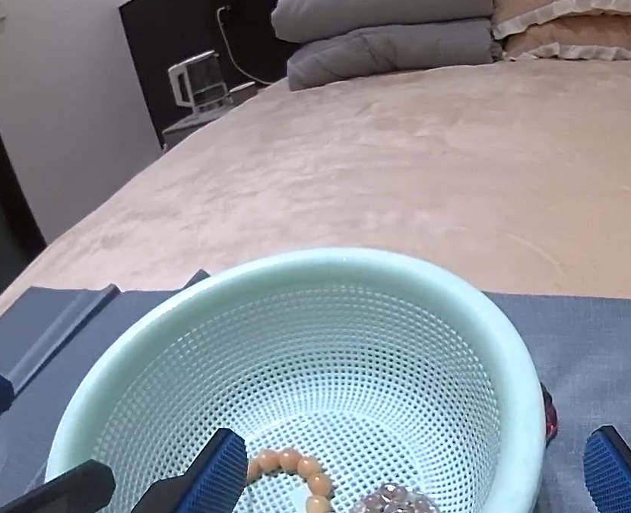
> Where along the depth axis is the spot at pixel (46, 313), counting from the camera, in m?
0.497 m
> checking depth order, the spot at pixel (365, 270) or the spot at pixel (384, 1) nearer the camera?
the spot at pixel (365, 270)
> Is it the spot at pixel (580, 150) or the spot at pixel (274, 24) that's closer to the camera?
the spot at pixel (580, 150)
> Which is the more faraway one, the spot at pixel (473, 20) or the spot at pixel (433, 292)?
the spot at pixel (473, 20)
> Quick check: how far is the spot at pixel (384, 1) from the spot at pixel (274, 24), in m?
0.336 m
> I want to know how far the spot at pixel (580, 150) is from the spot at pixel (473, 20). Report lengths in m.
0.809 m
